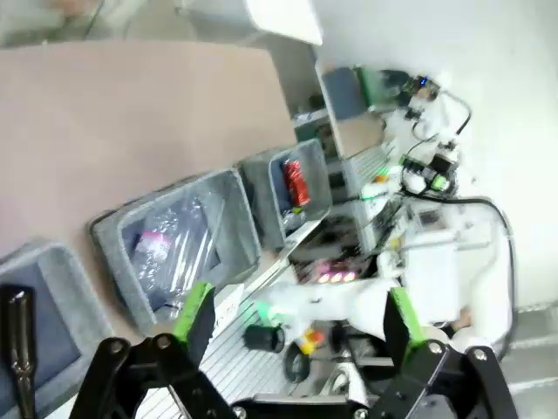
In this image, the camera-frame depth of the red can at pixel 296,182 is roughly eighty-eight centimetres.
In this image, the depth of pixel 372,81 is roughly one hundred ninety-three centimetres.
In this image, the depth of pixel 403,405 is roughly seven centimetres.
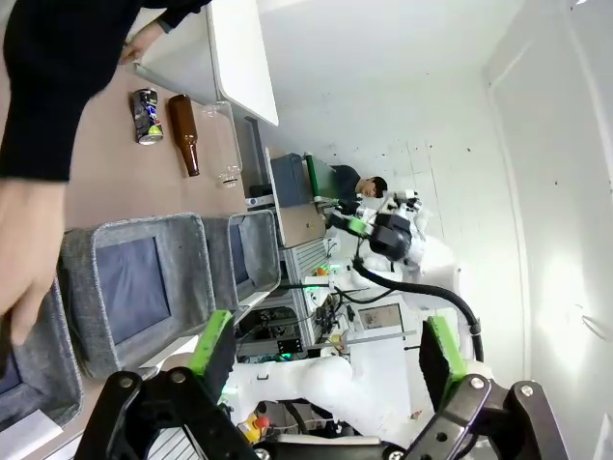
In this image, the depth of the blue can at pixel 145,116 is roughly sixty-two centimetres.
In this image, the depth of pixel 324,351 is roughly one hundred ninety-eight centimetres.
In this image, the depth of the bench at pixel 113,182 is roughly fifty-six centimetres.
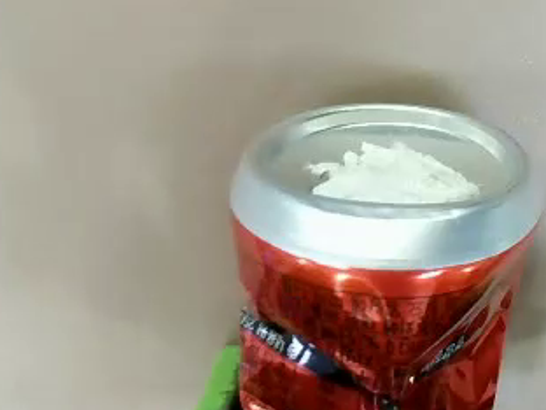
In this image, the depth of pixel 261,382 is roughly eleven centimetres.
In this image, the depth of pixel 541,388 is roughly sixteen centimetres.
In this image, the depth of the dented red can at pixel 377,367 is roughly ten centimetres.
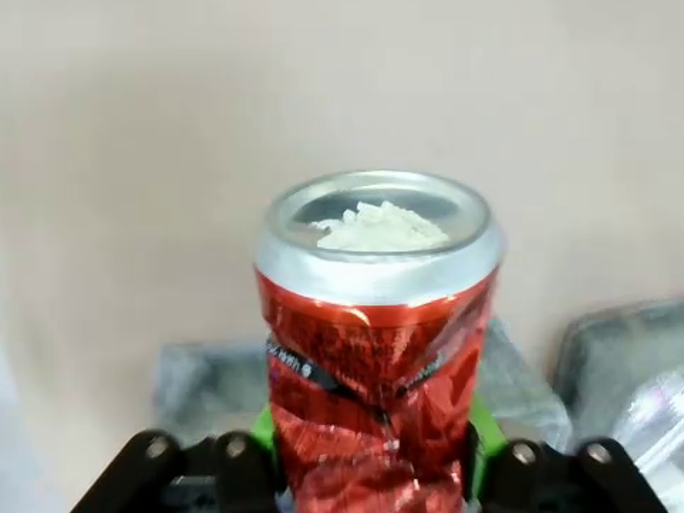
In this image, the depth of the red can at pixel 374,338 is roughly nine centimetres.
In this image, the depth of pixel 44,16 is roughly twenty-six centimetres.
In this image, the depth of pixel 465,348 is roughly ten centimetres.
